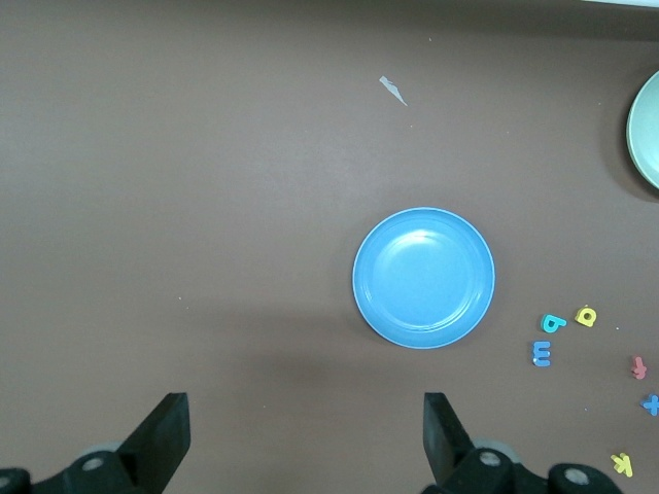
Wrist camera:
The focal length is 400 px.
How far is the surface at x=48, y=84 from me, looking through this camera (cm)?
56.3 centimeters, roughly.
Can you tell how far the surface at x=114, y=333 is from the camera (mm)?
Approximately 581 millimeters.
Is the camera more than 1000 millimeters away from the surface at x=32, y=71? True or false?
false
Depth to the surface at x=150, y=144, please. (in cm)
The surface at x=150, y=144 sits about 56.7 centimeters away.
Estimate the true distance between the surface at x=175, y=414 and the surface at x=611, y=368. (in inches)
I get 25.7 inches.
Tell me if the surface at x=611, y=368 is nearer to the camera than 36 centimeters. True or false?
false
